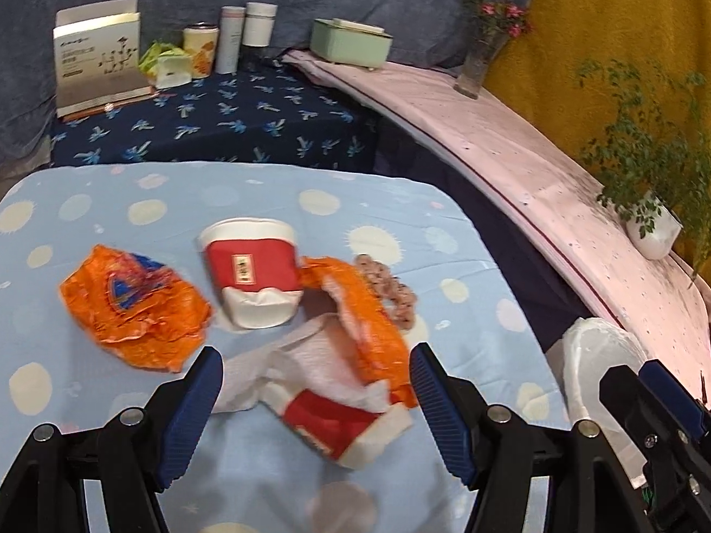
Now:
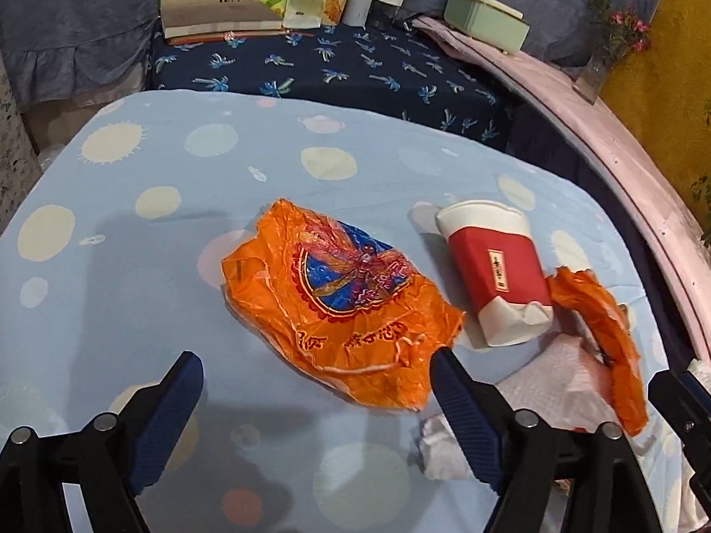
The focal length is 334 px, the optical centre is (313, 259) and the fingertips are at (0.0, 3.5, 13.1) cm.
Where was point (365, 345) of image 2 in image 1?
[126, 325]
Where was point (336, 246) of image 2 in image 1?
[131, 269]
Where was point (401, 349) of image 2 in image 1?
[145, 326]
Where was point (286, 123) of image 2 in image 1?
[126, 185]
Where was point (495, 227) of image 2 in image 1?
[243, 236]
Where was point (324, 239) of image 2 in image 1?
[124, 266]
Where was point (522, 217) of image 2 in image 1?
[279, 224]
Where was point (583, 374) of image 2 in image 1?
[319, 342]
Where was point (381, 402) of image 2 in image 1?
[143, 363]
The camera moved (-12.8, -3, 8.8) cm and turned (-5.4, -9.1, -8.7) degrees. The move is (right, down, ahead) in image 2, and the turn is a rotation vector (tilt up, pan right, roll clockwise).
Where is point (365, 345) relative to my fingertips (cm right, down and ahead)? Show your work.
Match in image 1: (126, 325)
Lens distortion: too large to triangulate
Estimated depth ~ 14.4 cm
Right of the camera = (x - centre x) * depth / focal length = (365 - 313) * 14.4 / 334 = 2.2 cm
Down from the camera = (y - centre y) * depth / focal length = (345 - 259) * 14.4 / 334 = 3.7 cm
From the fingertips = (right, down, depth) - fingertips = (2.2, 3.7, 14.4) - (0.0, 3.5, 13.1) = (2.2, 0.2, 1.3) cm
Between the fingers? maybe
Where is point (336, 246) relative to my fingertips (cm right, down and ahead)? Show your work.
Match in image 1: (131, 269)
Lens distortion: too large to triangulate
Estimated depth ~ 19.4 cm
Right of the camera = (x - centre x) * depth / focal length = (336 - 313) * 19.4 / 334 = 1.3 cm
Down from the camera = (y - centre y) * depth / focal length = (246 - 259) * 19.4 / 334 = -0.8 cm
From the fingertips = (right, down, depth) - fingertips = (1.3, -0.8, 19.4) - (0.0, 3.5, 13.1) = (1.3, -4.3, 6.3) cm
Between the fingers? no
